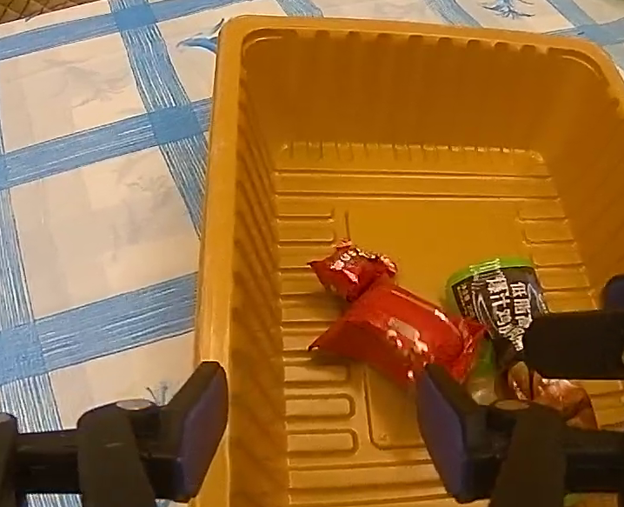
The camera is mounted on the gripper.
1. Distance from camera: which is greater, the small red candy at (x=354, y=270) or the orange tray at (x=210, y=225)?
the small red candy
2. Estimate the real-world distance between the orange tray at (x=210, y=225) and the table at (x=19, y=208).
0.140m
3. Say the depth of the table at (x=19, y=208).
0.312m
